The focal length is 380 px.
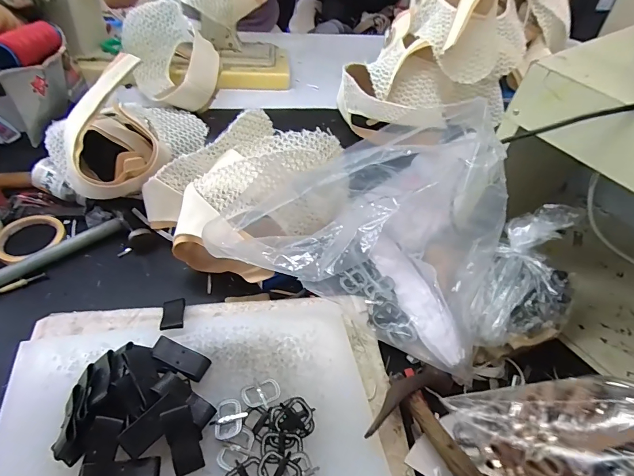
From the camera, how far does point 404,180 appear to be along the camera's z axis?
556mm

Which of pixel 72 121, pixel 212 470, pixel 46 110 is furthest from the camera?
pixel 46 110

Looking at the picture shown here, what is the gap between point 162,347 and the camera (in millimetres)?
380

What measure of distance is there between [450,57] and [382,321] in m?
0.419

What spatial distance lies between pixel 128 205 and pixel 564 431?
612 mm

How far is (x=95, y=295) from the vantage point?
0.500 m

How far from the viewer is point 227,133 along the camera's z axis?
19.24 inches

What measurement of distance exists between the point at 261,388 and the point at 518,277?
32.8 centimetres

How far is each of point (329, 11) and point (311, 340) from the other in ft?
6.201

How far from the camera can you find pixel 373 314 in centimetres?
47.8

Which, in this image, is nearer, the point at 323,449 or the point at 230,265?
the point at 323,449

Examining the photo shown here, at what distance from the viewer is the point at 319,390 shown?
0.385 m

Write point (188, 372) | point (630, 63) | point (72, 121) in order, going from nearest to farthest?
point (188, 372) → point (630, 63) → point (72, 121)

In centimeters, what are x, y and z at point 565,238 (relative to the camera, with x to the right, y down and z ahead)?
(39.4, 0.6, 64.5)

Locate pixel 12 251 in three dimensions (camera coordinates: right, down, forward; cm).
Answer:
(-43.6, 2.0, 50.6)

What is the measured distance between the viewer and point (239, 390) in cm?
37.1

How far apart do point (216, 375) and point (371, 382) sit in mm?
171

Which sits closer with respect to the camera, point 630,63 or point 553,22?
point 630,63

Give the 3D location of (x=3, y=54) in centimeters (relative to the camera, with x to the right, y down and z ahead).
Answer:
(-43.9, -25.4, 51.7)

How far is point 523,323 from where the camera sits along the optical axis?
0.452 meters

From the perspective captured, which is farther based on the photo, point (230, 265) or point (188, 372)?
point (230, 265)

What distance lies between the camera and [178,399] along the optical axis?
337 mm

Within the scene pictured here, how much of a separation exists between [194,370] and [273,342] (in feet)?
0.300
